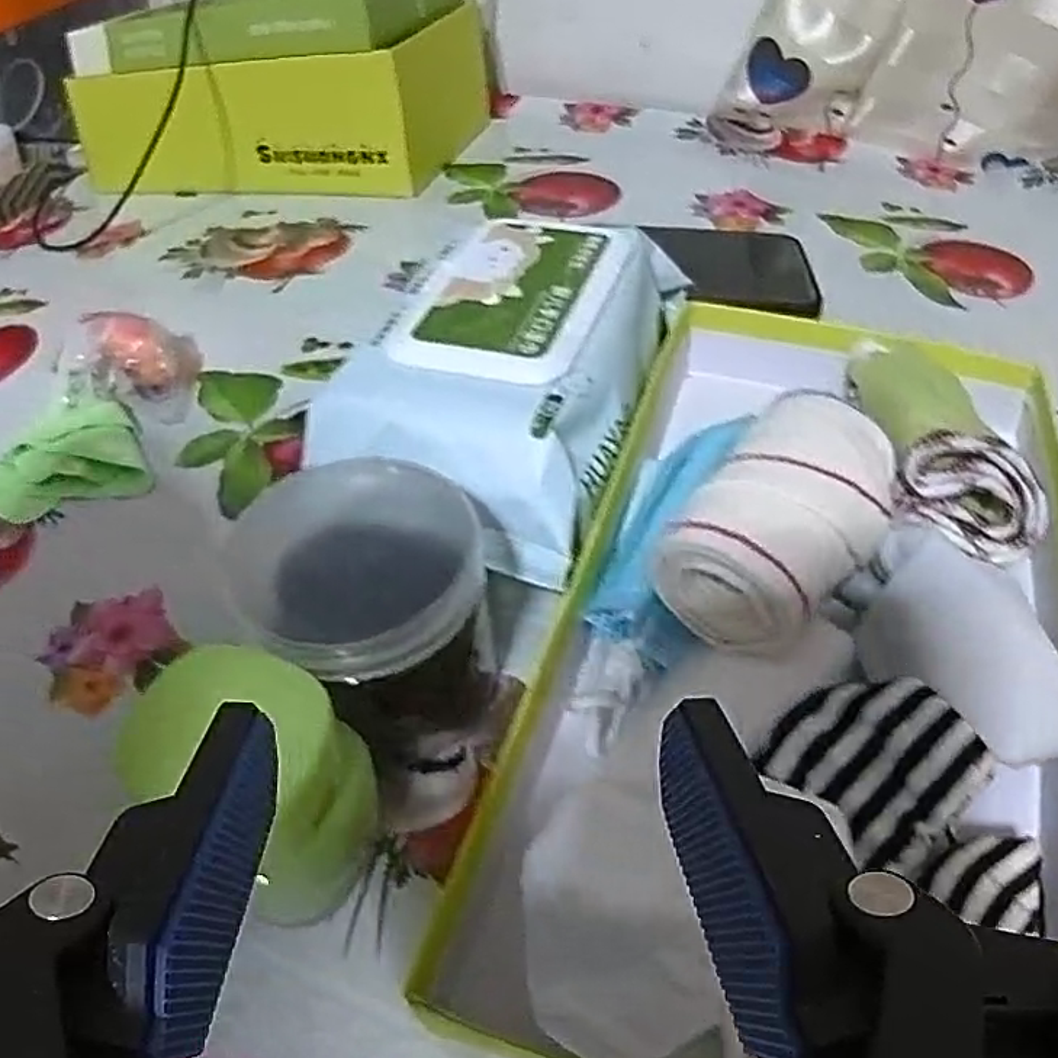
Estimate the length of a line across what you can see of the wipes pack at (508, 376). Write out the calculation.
Real size ~ 8.6 cm
Edges: (388, 328), (627, 425)
Size in pixels = sqrt((627 - 388)**2 + (425 - 328)**2) = 258 px
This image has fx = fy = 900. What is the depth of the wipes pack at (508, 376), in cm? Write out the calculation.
Distance from the camera = focal length * real size / size in pixels = 900 * 8.6 / 258 = 30.0 cm
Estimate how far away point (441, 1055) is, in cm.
18.4
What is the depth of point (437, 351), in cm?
28.5
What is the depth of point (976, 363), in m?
0.308
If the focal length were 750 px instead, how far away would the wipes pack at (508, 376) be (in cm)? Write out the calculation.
Distance from the camera = focal length * real size / size in pixels = 750 * 8.6 / 258 = 25.0 cm
